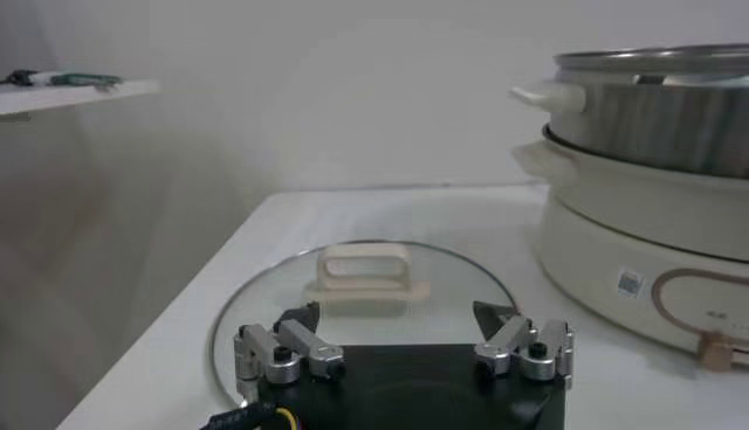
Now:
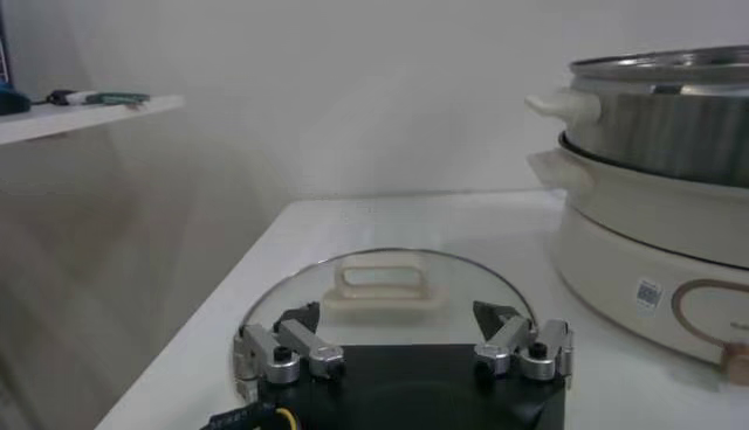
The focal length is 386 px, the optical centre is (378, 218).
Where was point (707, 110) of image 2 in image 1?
[689, 100]
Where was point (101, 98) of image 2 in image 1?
[67, 79]
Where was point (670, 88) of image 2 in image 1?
[653, 78]
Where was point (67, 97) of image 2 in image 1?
[30, 77]
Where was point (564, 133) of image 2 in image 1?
[548, 125]
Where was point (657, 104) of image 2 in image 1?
[640, 95]
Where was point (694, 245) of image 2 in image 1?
[674, 235]
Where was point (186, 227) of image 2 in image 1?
[161, 218]
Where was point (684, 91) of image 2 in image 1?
[666, 82]
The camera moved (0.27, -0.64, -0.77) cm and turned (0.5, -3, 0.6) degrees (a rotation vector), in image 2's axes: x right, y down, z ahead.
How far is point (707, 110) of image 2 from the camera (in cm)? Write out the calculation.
Same point in image 1: (689, 100)
Lens distortion: small
Without the rotation = (689, 100) rotated by (-0.5, 3, -0.6) degrees = (722, 95)
Shift in x = 722 - 707 = 15 px
Pixels from centre = 722 - 378 = 344 px
Depth = (focal length * move right - pixels from centre * move ahead) / shift = (386 * 0.27 - 344 * (-0.77)) / 15 = (104.22 - (-264.88)) / 15 = 369.1 / 15 = 24.6 cm
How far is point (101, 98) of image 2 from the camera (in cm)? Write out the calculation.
Same point in image 1: (67, 79)
Lens distortion: small
Without the rotation = (67, 79) rotated by (-0.5, 3, -0.6) degrees = (99, 91)
Shift in y = 91 - 98 = -7 px, too small to triangulate
Estimated depth ≈ 51.0 cm
